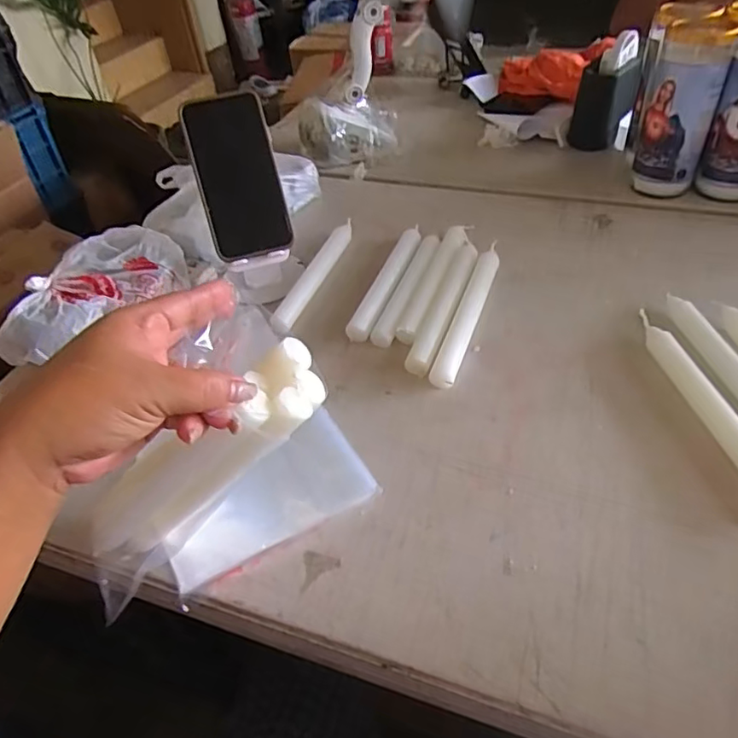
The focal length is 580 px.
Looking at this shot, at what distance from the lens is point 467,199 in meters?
0.780

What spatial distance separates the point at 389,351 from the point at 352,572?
0.226m

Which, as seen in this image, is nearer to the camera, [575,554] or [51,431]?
[51,431]

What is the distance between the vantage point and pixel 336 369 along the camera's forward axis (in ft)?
1.803

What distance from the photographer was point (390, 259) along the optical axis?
650 millimetres

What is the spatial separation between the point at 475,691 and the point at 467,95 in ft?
3.226

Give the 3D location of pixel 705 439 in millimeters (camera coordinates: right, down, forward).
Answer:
(260, 55, 443)

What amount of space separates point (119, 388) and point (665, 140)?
69.5 centimetres

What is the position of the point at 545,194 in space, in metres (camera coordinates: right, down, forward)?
(0.238, -0.235, 0.773)

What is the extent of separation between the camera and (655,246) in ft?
2.121

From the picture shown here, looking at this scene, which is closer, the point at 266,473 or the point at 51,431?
the point at 51,431

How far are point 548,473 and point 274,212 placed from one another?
370mm

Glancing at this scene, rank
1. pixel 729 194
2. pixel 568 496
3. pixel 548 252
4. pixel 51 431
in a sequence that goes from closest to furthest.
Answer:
pixel 51 431
pixel 568 496
pixel 548 252
pixel 729 194

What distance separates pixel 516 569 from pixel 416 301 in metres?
0.285

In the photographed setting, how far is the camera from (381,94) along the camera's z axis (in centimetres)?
104.8

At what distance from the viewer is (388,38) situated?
1.167 meters

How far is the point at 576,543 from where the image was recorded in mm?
405

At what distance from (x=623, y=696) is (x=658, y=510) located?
13.1 cm

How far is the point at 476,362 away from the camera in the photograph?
537mm

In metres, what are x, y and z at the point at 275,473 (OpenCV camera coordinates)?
(-0.072, 0.080, 0.442)

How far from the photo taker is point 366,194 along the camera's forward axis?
31.93 inches

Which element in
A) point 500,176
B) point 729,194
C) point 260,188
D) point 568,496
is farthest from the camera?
point 500,176

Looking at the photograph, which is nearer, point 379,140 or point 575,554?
point 575,554
